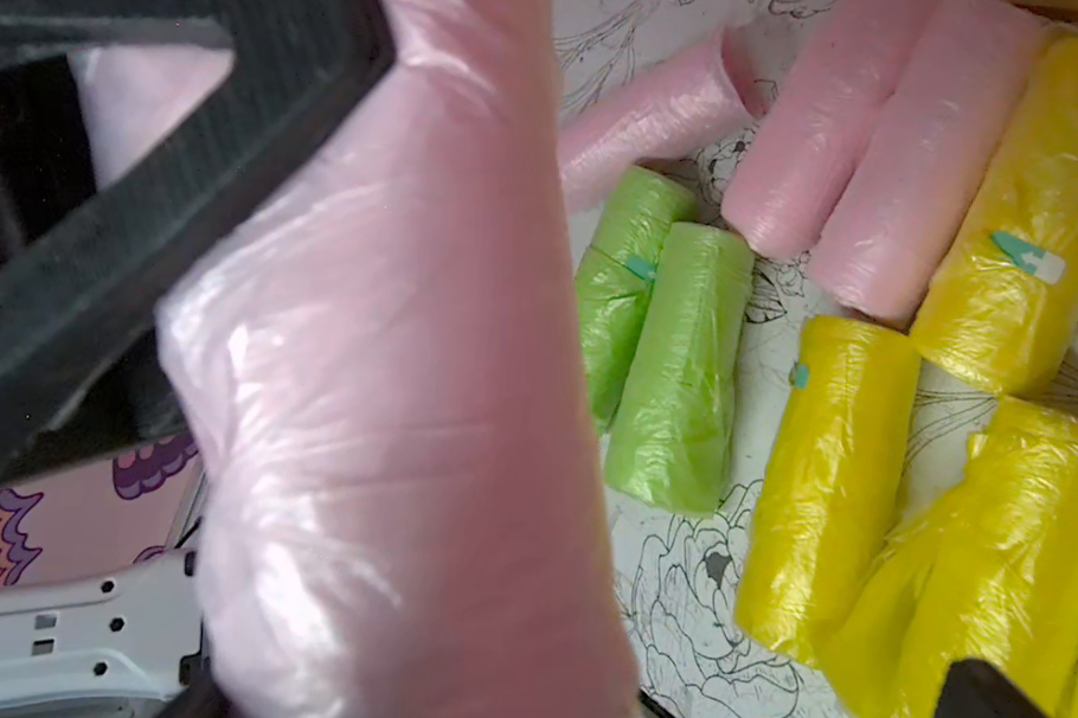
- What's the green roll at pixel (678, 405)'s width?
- The green roll at pixel (678, 405): about 5.1cm.
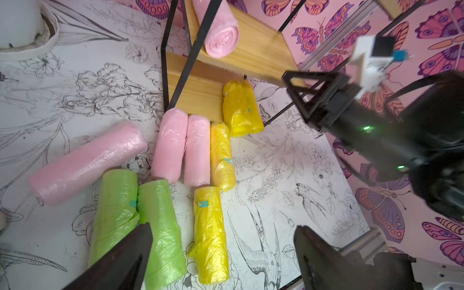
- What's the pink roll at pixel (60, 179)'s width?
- The pink roll at pixel (60, 179): about 5.1cm.
